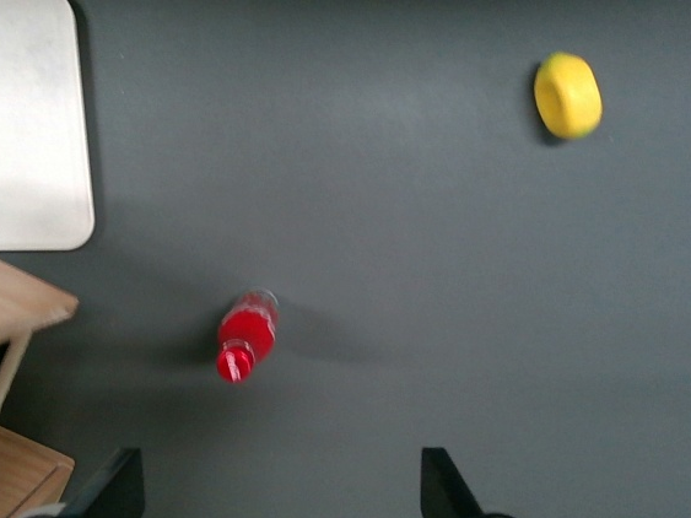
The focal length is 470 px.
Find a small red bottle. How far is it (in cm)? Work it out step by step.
Pixel: (247, 330)
Edge pixels: (218, 331), (274, 340)
Apparent size = √((274 - 218)² + (340 - 331)²) = 57 px
Physical size ≈ 5.1 cm
Distance = focal length × physical size / apparent size = 470 × 5.1 / 57 = 42.1 cm
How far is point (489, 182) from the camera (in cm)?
52.1
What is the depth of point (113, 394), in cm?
57.1
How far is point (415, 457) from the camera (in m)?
0.59
